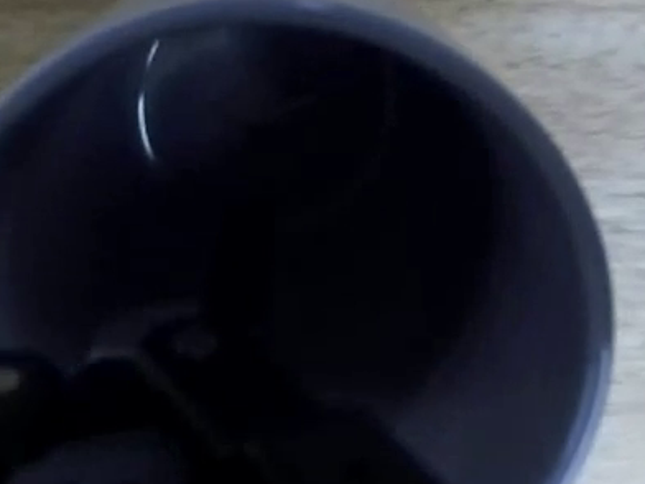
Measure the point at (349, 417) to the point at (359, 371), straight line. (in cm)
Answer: distance from the point at (349, 417) to the point at (359, 371) is roughly 11.3 centimetres
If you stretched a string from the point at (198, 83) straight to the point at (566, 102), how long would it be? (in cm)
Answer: The distance of the point at (198, 83) from the point at (566, 102) is about 8.2 centimetres.
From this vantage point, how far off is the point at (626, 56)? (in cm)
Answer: Seen from the camera, the point at (626, 56) lies at a depth of 26.4 centimetres.
